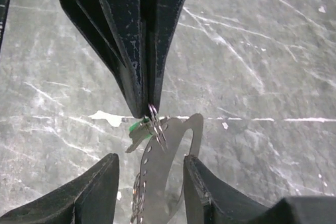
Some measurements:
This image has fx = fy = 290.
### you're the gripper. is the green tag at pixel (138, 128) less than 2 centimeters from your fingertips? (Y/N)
N

